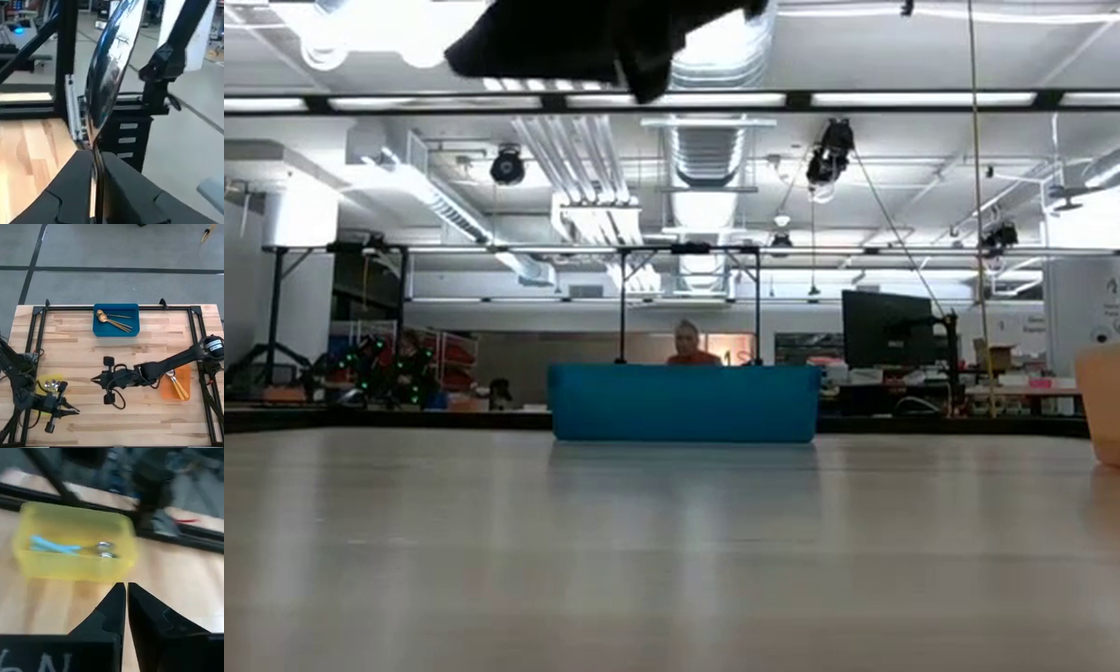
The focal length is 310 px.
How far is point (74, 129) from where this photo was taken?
65.3 centimetres

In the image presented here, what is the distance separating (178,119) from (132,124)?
2.389m

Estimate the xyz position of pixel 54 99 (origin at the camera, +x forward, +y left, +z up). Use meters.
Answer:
(0.712, 0.135, 0.029)

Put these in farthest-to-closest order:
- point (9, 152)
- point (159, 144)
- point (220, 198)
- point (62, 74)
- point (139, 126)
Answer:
point (159, 144), point (139, 126), point (62, 74), point (220, 198), point (9, 152)

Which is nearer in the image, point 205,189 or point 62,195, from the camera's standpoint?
point 62,195

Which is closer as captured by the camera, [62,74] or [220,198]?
[220,198]

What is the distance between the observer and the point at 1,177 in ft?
1.584

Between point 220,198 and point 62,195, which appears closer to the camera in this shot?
point 62,195

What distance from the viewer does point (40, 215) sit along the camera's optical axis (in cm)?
6.1

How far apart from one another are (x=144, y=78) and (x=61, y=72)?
233 millimetres

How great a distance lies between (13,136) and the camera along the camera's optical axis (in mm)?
614

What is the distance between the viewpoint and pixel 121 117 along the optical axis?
77.2cm

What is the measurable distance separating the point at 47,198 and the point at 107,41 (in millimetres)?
52

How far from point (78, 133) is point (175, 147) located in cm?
202.3

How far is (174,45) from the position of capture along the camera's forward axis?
73.8 centimetres

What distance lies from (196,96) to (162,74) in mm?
3142

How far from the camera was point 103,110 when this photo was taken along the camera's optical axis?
9.7 cm

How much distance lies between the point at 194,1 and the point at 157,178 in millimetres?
1613

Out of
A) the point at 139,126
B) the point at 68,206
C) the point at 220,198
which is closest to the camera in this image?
the point at 68,206

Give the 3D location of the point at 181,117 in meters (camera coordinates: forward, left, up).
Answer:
(3.159, -0.664, -0.056)

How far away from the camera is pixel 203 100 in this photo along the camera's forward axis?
3.708 m

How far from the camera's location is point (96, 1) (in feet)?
17.062

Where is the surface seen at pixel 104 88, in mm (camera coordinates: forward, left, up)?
(97, 3, 7)
